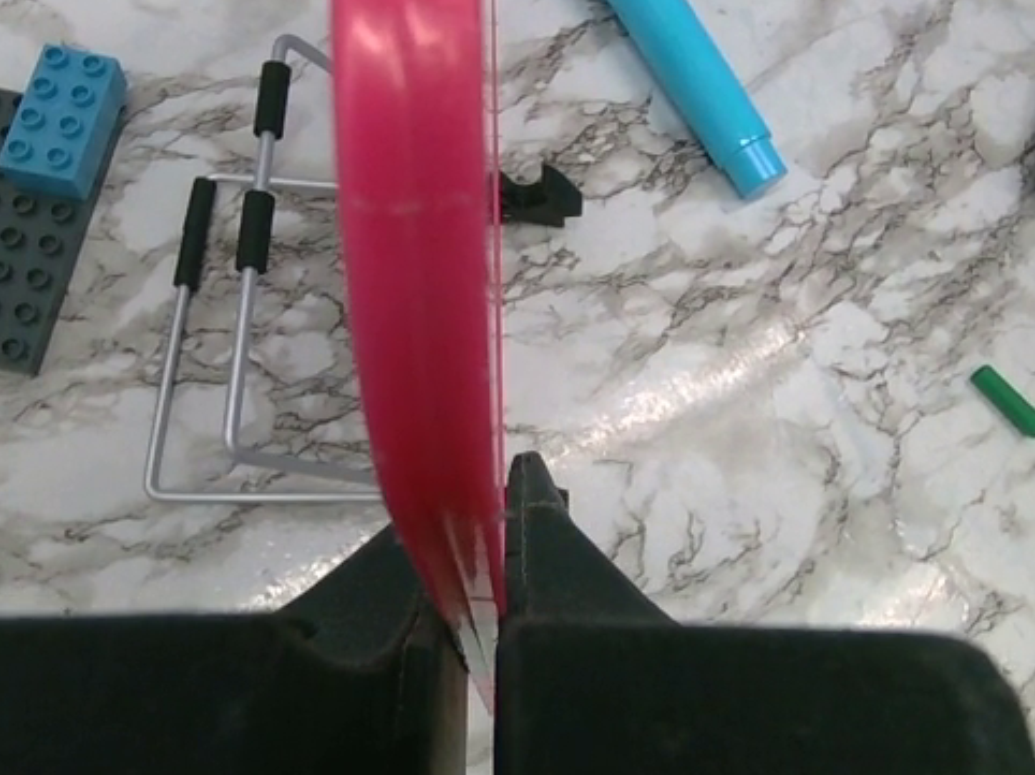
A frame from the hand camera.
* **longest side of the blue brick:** 0.066 m
